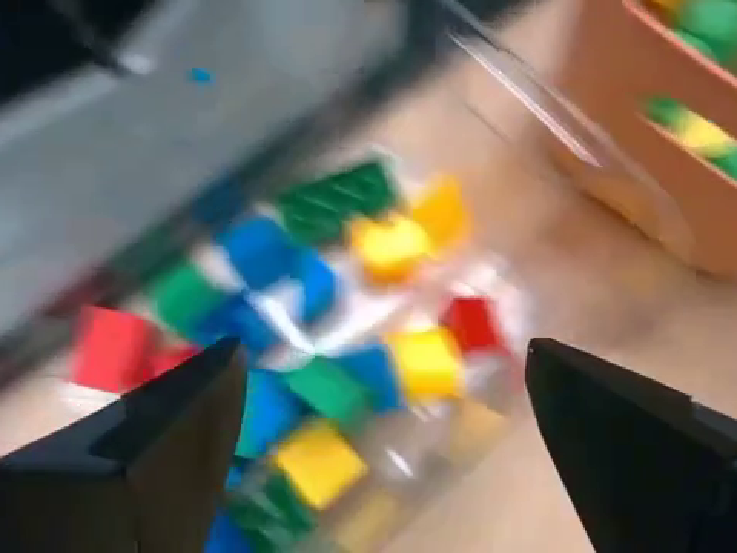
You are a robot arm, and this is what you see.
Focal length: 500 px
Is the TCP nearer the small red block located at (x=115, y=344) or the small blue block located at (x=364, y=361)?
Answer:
the small blue block
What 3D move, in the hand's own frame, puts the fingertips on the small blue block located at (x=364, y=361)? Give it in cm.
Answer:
left by 0.1 cm, down by 5.5 cm, forward by 10.2 cm
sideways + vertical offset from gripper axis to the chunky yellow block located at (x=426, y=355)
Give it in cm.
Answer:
right by 2.7 cm, down by 5.5 cm
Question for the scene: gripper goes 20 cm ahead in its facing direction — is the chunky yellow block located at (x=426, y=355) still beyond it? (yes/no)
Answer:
no
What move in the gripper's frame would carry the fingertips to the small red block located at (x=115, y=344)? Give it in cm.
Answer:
left by 11.8 cm, down by 5.2 cm, forward by 11.2 cm
